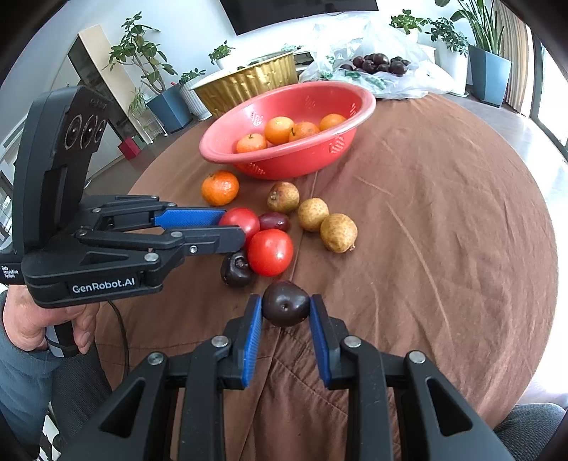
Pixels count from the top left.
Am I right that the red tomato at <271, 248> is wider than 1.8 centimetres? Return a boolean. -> True
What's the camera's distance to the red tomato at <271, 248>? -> Roughly 6 inches from the viewpoint.
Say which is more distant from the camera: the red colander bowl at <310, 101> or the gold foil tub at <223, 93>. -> The gold foil tub, by depth.
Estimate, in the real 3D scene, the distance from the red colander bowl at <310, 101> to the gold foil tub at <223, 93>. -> About 7 inches.
